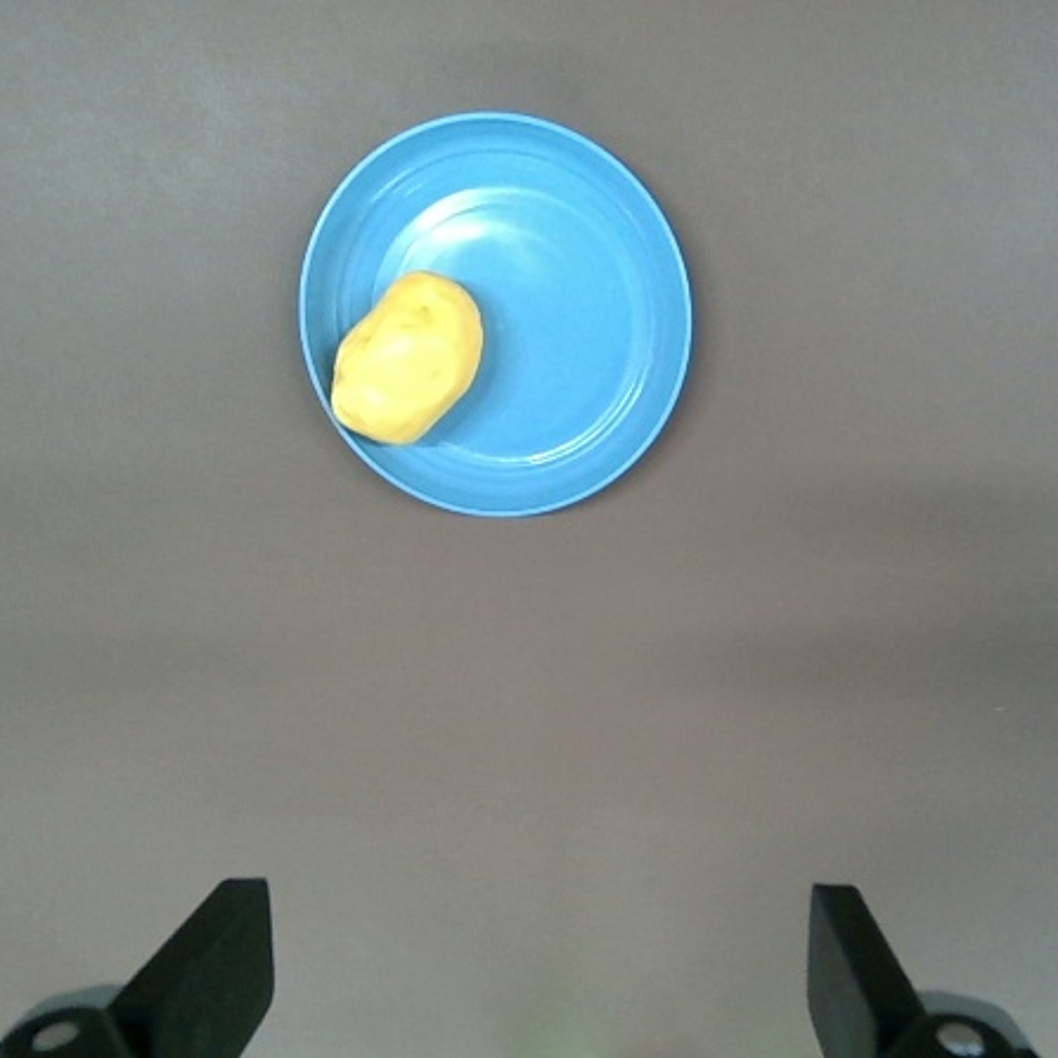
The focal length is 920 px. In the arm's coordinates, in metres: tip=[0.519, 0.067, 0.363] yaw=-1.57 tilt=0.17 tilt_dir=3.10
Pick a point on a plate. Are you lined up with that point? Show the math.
Plate: at (500, 202)
Where the gripper would land: (587, 497)
Error right in the picture ~ -0.042 m
Error up in the picture ~ 0.155 m
Picture right, in the arm's axes = (cos(yaw), sin(yaw)) = (cos(-1.57), sin(-1.57)) = (0.001, -1.000)
Picture up, in the arm's axes = (-sin(yaw), cos(yaw)) = (1.000, 0.001)
Move = error right * picture right + error up * picture up = -0.042 * (0.001, -1.000) + 0.155 * (1.000, 0.001) = (0.155, 0.042) m
New position = tip + move = (0.519, 0.067) + (0.155, 0.042) = (0.674, 0.109) m
Length of the move = sqrt(0.155**2 + 0.042**2) = 0.161 m
Lined up (within 0.02 m)? 0.161 >= 0.02, so no
